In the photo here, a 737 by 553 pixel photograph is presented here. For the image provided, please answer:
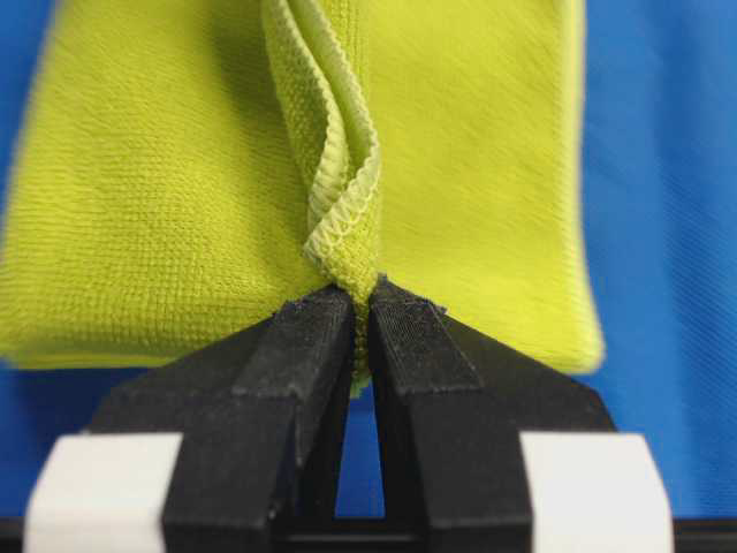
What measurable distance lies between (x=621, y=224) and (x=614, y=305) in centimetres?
2.3

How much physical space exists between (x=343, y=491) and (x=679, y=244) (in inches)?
4.09

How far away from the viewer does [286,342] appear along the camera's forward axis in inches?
3.97

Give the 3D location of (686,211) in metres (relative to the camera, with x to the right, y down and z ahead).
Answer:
(0.086, -0.016, 0.189)

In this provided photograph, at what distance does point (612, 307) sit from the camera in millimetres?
180

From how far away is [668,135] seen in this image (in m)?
0.20

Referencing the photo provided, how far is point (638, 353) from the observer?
175mm

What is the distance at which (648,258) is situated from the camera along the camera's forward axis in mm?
185

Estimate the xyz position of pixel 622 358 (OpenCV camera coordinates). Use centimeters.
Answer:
(6.4, 2.1, 17.5)

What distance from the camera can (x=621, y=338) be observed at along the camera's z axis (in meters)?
0.18

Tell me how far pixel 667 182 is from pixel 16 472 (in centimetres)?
17.5

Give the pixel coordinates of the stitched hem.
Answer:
[347, 207]

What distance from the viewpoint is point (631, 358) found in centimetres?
17.5

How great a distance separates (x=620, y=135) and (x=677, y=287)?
45 mm

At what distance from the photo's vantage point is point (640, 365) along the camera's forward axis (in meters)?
0.17
